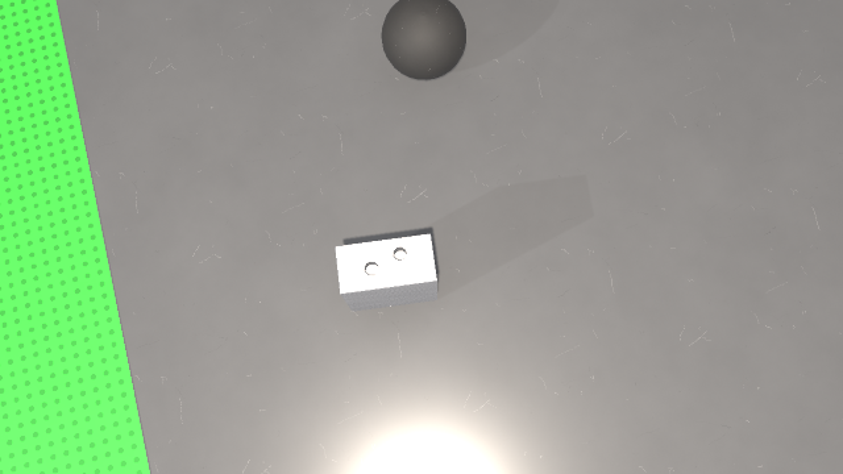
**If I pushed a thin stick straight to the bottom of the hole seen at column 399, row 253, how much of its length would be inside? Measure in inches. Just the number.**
0.4

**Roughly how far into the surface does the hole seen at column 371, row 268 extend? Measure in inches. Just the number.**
0.4

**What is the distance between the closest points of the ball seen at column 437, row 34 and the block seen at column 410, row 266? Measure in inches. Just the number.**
5.4

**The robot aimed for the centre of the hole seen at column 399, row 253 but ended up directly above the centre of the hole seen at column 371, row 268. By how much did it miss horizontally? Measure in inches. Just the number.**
0.8

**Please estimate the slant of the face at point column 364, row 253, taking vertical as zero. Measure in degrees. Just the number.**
90

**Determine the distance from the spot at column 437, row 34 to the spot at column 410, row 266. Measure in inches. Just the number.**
7.1

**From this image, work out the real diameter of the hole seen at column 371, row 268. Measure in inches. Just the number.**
0.4

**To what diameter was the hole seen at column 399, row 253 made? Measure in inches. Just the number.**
0.4

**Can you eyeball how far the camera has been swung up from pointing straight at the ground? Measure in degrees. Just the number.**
14

